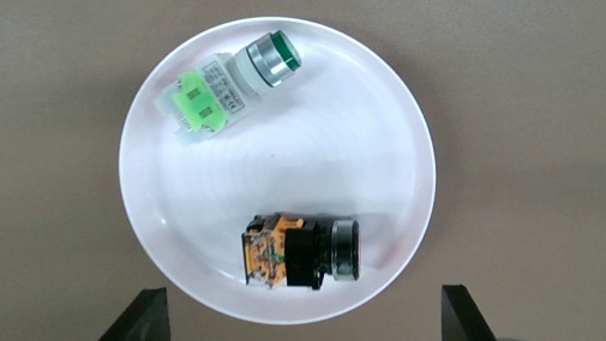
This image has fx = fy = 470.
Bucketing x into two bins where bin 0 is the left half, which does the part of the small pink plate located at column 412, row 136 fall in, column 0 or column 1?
column 1

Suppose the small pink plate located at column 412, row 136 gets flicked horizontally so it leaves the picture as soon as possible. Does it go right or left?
right

